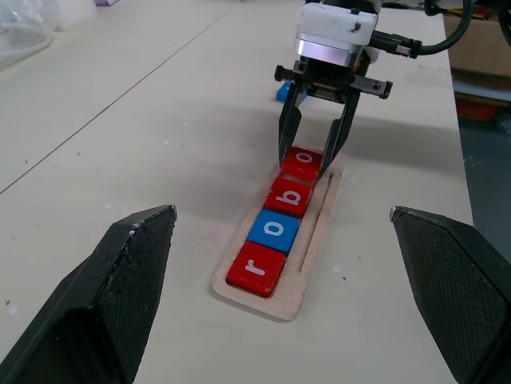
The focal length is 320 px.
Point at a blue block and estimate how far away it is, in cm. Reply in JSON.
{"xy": [274, 230], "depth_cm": 22.8}
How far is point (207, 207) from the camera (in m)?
0.24
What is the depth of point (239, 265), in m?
0.21
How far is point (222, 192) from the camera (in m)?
0.25
